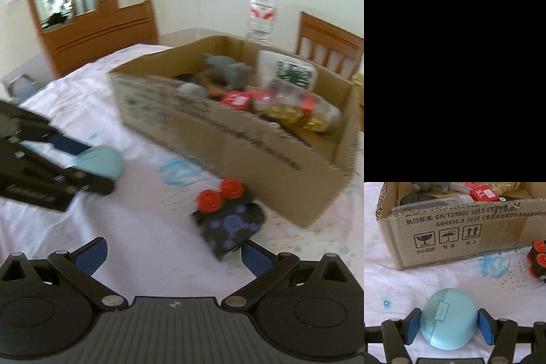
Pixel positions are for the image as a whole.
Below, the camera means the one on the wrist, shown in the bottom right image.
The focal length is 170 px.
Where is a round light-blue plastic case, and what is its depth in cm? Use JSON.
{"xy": [448, 319], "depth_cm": 13.3}
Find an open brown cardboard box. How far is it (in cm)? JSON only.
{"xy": [474, 233], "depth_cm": 16.9}
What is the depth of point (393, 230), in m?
0.14
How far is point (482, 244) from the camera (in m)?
0.18
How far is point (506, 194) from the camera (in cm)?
26.6
